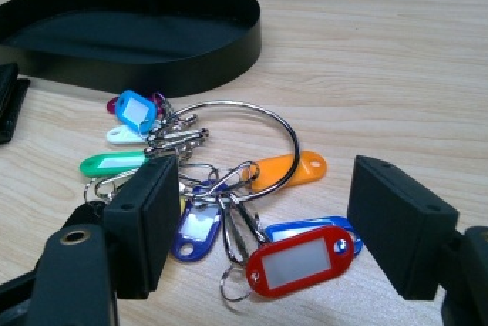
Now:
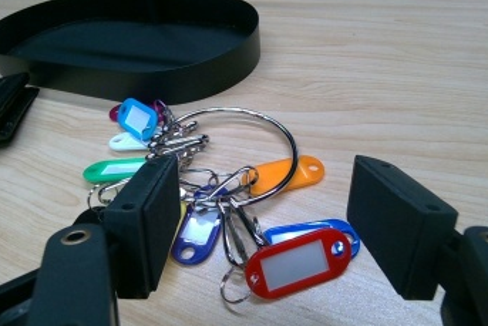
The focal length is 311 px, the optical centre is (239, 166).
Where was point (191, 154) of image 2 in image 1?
[190, 148]
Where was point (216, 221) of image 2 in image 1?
[216, 217]
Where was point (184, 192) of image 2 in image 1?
[183, 187]
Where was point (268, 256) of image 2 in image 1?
[269, 254]
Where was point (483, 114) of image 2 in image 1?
[487, 111]
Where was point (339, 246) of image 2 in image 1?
[341, 244]
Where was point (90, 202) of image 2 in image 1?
[86, 196]
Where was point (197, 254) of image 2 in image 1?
[196, 250]
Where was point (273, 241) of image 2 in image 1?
[275, 238]
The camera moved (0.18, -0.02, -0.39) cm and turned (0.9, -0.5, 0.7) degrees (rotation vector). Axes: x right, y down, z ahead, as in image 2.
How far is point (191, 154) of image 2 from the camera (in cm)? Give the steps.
Same point in image 1: (190, 148)
Lens distortion: small
Corrected for the turn = (190, 148) rotated by (-0.9, 0.5, -0.7) degrees = (193, 154)
Disparity in x = 193 − 191 = 2 px, too small to triangulate
Estimated depth ≈ 19.2 cm
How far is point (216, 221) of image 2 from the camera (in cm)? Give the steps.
Same point in image 1: (216, 217)
Lens distortion: small
Corrected for the turn = (216, 217) rotated by (-0.9, 0.5, -0.7) degrees = (219, 222)
Disparity in x = 219 − 216 = 3 px, too small to triangulate
Estimated depth ≈ 15.8 cm
